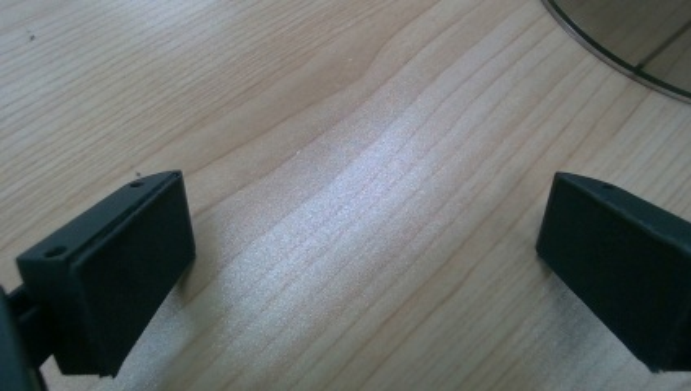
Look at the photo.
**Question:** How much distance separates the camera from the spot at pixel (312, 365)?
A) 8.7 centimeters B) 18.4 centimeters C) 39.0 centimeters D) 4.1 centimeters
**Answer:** A

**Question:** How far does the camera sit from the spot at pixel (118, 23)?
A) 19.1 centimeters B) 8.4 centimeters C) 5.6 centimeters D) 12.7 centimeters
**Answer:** D

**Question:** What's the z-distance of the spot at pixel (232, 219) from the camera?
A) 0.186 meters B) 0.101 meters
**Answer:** B

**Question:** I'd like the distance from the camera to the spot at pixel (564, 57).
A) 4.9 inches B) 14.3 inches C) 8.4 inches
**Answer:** A

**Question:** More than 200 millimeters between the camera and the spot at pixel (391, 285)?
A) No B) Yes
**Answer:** A

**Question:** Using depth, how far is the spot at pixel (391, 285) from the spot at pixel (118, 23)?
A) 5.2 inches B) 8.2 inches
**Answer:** A

